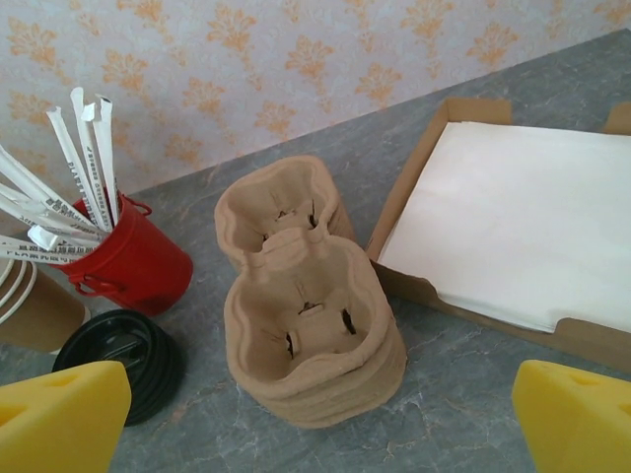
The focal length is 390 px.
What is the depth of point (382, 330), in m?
0.218
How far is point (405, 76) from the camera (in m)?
0.490
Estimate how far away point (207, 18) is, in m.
0.423
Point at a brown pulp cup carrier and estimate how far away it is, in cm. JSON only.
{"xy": [308, 374], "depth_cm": 21.4}
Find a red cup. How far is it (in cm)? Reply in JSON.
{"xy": [136, 268], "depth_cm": 38.0}
